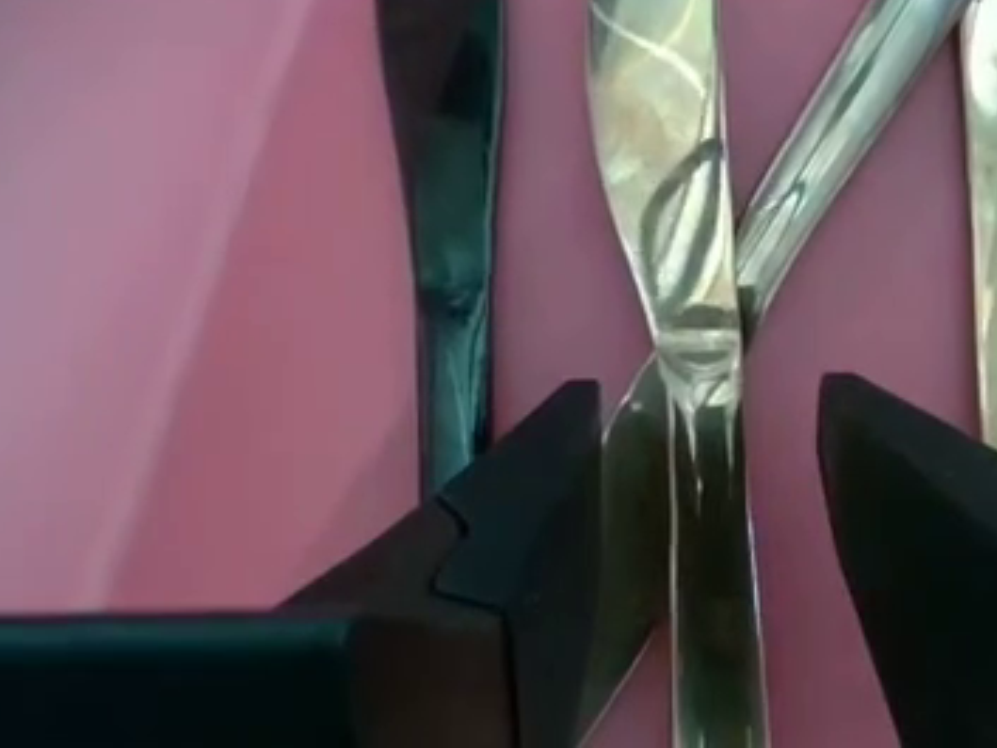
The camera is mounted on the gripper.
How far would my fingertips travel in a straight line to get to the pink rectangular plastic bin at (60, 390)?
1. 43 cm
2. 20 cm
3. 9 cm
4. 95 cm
3
